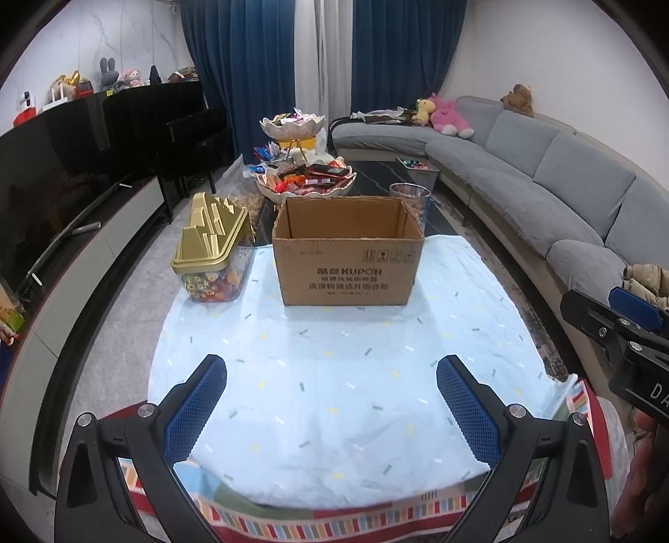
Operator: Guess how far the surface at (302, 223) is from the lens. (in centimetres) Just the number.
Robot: 51.6
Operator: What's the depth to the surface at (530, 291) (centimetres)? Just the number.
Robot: 99.9
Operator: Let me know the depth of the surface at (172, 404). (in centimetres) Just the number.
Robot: 6.9
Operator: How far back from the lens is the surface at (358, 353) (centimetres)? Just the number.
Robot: 40.4
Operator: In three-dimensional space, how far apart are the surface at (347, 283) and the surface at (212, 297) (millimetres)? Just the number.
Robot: 271
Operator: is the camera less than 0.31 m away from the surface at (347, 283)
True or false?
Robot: false
